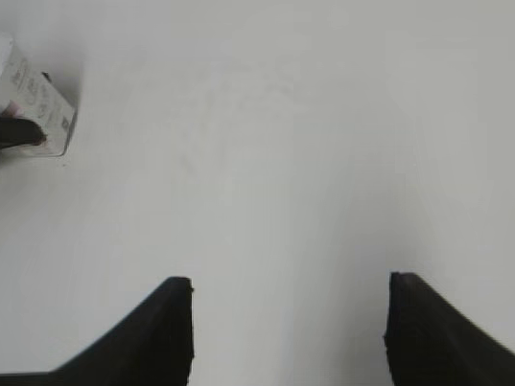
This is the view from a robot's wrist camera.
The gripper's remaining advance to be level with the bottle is twenty-eight centimetres.
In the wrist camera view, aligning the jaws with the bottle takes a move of twenty centimetres to the left and one centimetre up.
